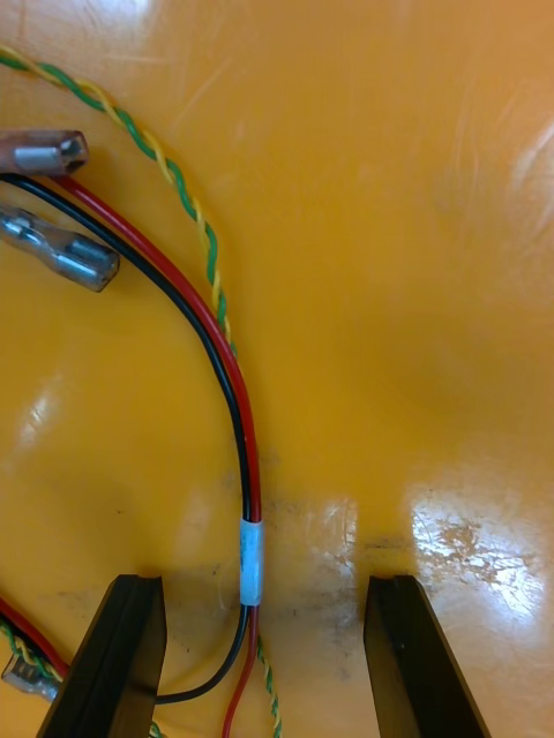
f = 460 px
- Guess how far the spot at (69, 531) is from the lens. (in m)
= 0.098
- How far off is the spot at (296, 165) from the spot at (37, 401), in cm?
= 6.2
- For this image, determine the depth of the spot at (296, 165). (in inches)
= 2.6
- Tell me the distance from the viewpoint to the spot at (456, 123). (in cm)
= 6.1
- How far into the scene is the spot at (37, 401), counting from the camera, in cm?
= 8.5
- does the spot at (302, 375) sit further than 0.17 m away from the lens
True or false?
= False.
